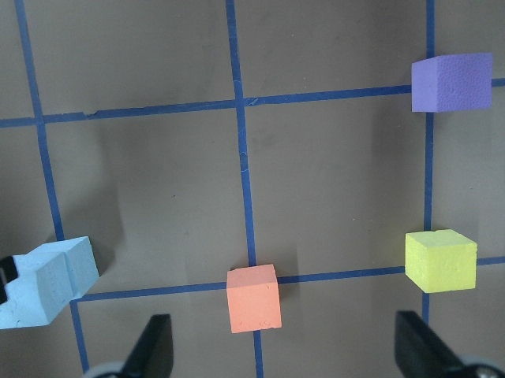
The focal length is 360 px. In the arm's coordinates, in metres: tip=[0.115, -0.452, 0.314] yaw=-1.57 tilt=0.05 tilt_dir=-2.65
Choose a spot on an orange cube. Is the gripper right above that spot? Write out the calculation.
Orange cube: pixel (251, 287)
Going straight down, the gripper lands at: (258, 200)
Gap right in the picture ≈ -0.012 m
Gap up in the picture ≈ -0.095 m
Picture right, in the arm's axes = (cos(yaw), sin(yaw)) = (cos(-1.57), sin(-1.57)) = (0.001, -1.000)
Picture up, in the arm's axes = (-sin(yaw), cos(yaw)) = (1.000, 0.001)
Move = gap right · picture right + gap up · picture up = -0.012 · (0.001, -1.000) + (-0.095) · (1.000, 0.001) = (-0.095, 0.012) m
New position = tip + move = (0.115, -0.452) + (-0.095, 0.012) = (0.020, -0.440) m
Length of the move = √((-0.095)² + 0.012²) = 0.096 m
Lined up (within 0.02 m)? 0.096 ≥ 0.02, so no
